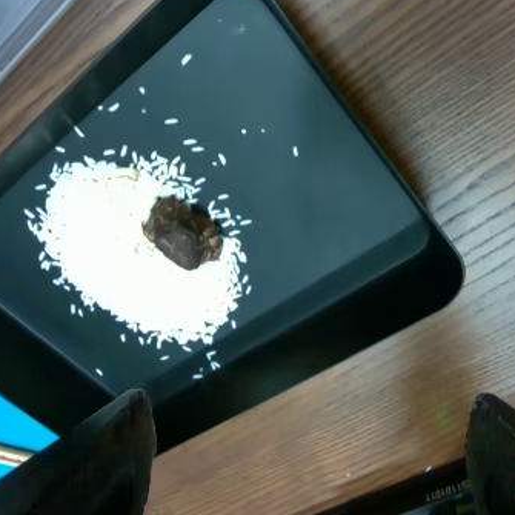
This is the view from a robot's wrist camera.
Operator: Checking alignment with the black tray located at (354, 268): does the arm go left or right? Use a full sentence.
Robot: Horizontally, the black tray located at (354, 268) is offset from the gripper to the right.
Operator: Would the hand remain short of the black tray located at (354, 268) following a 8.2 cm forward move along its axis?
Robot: Yep.
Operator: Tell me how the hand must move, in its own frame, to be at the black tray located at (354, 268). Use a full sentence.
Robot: The fingertips will meet the black tray located at (354, 268) after a gripper-frame move of 2.6 cm to the right, 6.5 cm down and 18.3 cm forward.
